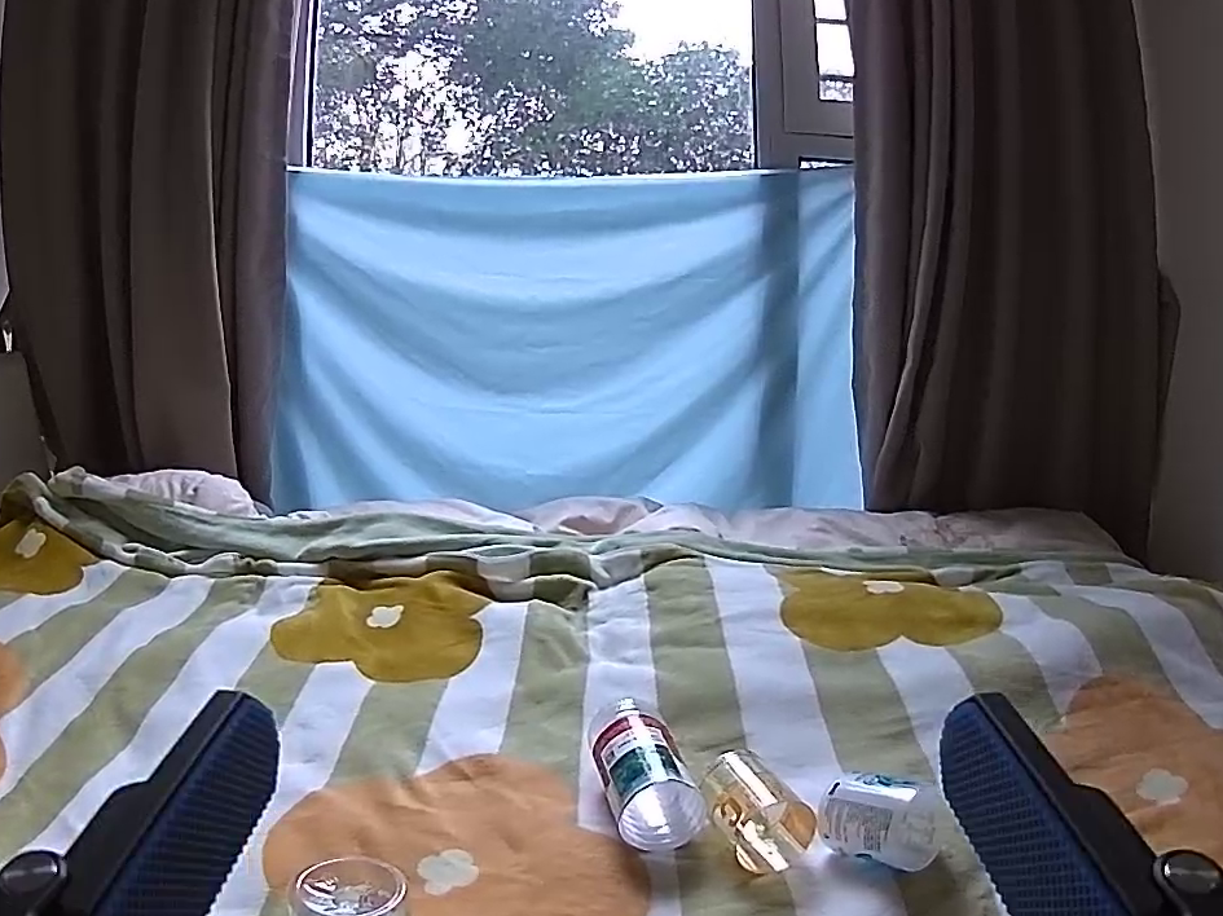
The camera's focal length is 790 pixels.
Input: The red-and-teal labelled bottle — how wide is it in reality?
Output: Approx. 5.7 centimeters
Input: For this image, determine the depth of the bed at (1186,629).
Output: Approx. 64.0 centimeters
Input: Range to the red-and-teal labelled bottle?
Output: Approx. 50.8 centimeters
